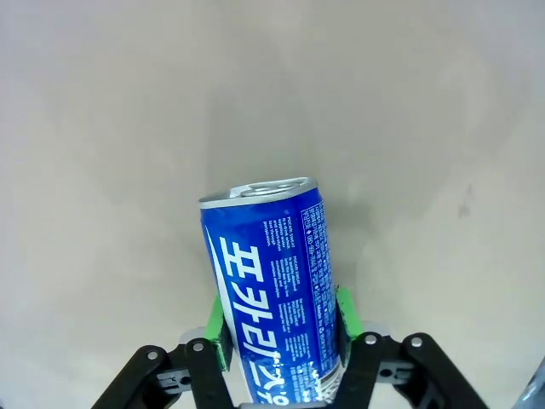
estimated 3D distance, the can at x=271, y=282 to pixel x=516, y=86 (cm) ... 19.9
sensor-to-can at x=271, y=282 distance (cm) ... 10.5
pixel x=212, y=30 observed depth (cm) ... 14.9
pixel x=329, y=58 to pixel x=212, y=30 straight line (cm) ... 6.5
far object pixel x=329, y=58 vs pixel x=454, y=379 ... pixel x=329, y=58
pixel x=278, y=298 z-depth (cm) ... 10.6
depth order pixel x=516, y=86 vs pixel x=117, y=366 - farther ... pixel x=117, y=366
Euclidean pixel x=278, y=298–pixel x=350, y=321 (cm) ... 3.2
